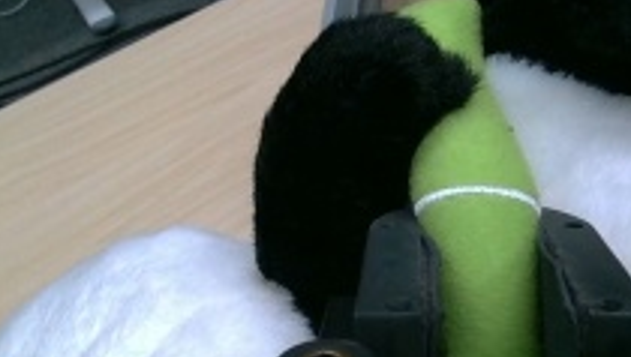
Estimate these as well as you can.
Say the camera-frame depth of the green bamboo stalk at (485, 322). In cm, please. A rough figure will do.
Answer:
It's 8 cm away.
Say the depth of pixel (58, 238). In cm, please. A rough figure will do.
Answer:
It's 42 cm away.
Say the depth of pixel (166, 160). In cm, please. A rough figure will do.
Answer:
It's 45 cm away.
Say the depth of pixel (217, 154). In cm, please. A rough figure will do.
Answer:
It's 44 cm away.
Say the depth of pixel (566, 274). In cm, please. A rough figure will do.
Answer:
It's 8 cm away.
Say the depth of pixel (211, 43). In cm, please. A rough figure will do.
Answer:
It's 53 cm away.
